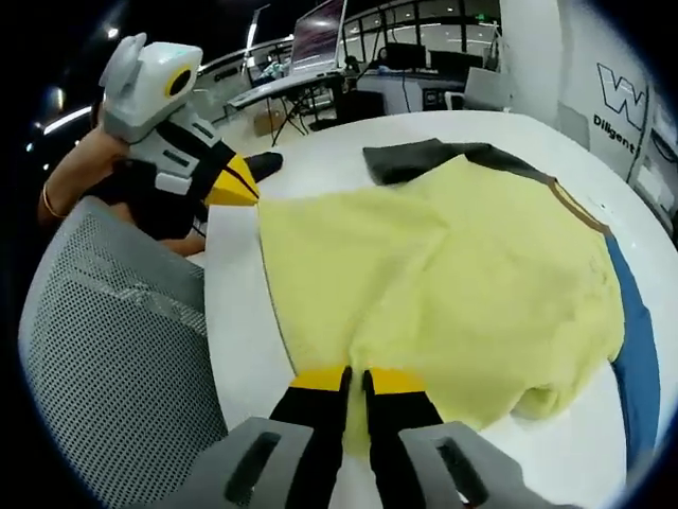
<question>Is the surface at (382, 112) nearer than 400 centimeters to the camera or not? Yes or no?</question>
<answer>Yes</answer>
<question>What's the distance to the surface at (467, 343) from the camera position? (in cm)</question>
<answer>About 12.0 centimeters</answer>
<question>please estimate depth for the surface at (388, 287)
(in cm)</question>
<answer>About 14.7 centimeters</answer>
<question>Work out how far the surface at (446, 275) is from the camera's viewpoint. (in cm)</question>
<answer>About 15.4 centimeters</answer>
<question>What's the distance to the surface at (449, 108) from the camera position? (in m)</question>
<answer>About 1.501 meters</answer>
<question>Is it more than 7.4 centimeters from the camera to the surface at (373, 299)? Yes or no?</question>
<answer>Yes</answer>
